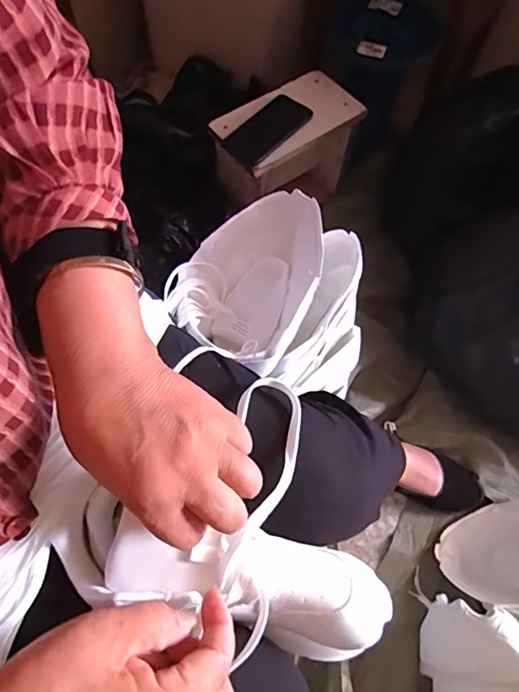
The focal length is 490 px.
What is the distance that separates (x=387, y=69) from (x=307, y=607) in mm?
878

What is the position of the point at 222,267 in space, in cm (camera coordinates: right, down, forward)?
(-4.7, -9.5, 59.7)

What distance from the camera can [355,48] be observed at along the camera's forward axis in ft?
2.901

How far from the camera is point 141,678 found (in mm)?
227

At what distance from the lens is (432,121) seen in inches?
34.29

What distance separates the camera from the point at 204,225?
898mm

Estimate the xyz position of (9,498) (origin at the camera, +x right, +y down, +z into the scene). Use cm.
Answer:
(-14.8, 9.0, 28.0)

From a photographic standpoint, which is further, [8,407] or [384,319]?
[384,319]

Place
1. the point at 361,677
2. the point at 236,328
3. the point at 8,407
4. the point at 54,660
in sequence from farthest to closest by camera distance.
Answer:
the point at 361,677
the point at 236,328
the point at 8,407
the point at 54,660

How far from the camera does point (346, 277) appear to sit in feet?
1.979

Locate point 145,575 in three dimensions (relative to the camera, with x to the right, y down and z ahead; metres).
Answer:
(-0.076, 0.152, 0.317)

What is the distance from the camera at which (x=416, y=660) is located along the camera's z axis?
27.27 inches

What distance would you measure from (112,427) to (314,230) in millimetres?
383

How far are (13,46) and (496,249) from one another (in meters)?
0.793

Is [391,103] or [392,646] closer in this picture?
[392,646]

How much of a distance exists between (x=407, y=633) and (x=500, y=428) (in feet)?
1.186

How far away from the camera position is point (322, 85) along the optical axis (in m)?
0.924

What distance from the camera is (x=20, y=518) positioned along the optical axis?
287mm

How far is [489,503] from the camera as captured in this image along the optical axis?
0.787 metres

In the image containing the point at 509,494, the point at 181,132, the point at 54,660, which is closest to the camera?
the point at 54,660

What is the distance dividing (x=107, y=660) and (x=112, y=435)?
0.108 meters

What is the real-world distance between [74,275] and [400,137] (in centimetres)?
80.3

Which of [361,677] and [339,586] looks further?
[361,677]
